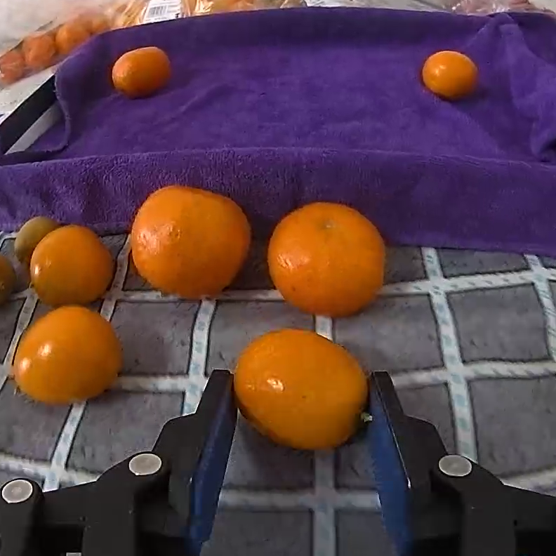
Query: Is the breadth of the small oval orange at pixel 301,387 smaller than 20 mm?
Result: no
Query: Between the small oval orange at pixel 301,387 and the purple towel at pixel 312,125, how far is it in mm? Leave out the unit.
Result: 160
